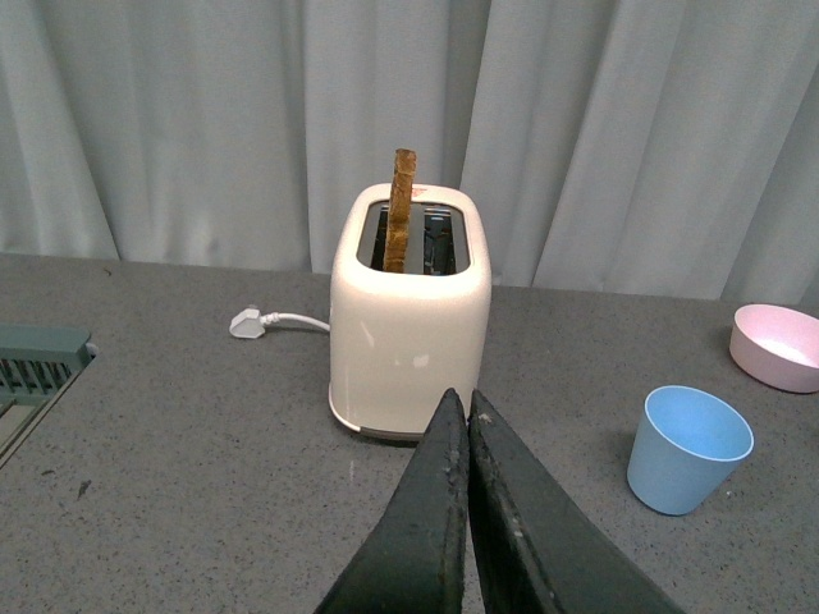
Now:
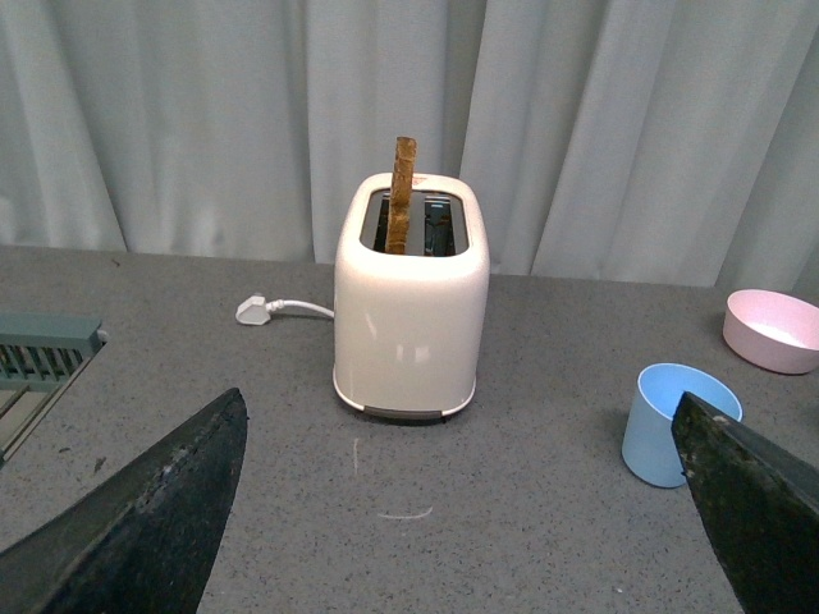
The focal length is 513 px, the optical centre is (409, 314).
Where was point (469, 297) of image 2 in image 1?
[469, 317]
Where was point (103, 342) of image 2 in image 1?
[92, 355]
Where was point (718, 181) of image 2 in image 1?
[725, 192]
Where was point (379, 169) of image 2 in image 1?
[378, 179]
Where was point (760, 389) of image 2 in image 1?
[769, 409]
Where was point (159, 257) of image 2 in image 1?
[152, 266]
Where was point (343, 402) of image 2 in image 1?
[339, 422]
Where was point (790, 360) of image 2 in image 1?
[798, 378]
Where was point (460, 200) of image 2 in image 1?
[461, 213]
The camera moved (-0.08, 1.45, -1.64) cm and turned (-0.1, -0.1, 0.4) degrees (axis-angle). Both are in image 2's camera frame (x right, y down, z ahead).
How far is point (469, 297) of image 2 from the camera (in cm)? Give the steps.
In image 1: (469, 317)
Lens distortion: small
Without the rotation = (469, 317) rotated by (0.1, 0.1, -0.4) degrees = (470, 316)
Parallax in y = 316 - 297 = 19 px
Pixels from centre = 316 - 314 = 2 px
Depth = (focal length * move down - pixels from centre * move ahead) / parallax = (513 * 1.45 - 2 * (-1.64)) / 19 = (743.85 - (-3.28)) / 19 = 747.13 / 19 = 39.3 cm
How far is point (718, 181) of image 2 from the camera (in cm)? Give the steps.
In image 1: (725, 192)
Lens distortion: small
Without the rotation = (725, 192) rotated by (0.1, 0.1, -0.4) degrees = (726, 189)
Parallax in x = 726 - 718 = 8 px, too small to triangulate
Depth ≈ 63.4 cm
